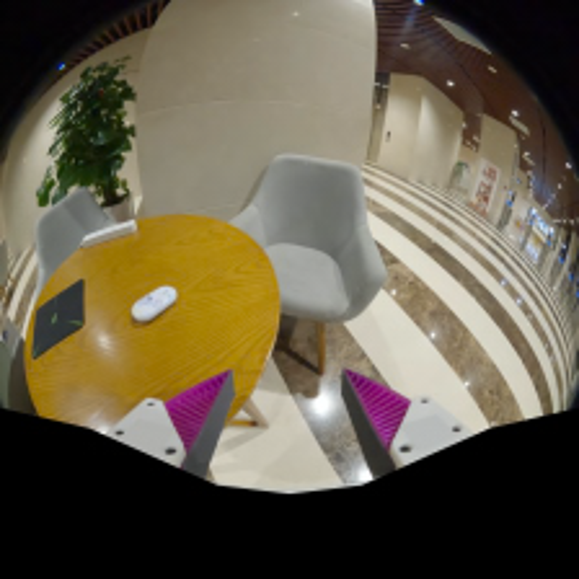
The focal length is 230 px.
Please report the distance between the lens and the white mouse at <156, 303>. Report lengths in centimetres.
That's 38.1 centimetres.
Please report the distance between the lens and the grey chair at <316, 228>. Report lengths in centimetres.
That's 116.4 centimetres.
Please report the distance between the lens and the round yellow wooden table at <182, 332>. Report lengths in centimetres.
That's 36.7 centimetres.
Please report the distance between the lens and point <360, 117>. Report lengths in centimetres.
That's 111.5 centimetres.
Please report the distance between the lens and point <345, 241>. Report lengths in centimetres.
That's 111.1 centimetres.
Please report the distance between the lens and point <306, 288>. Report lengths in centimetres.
That's 91.4 centimetres.
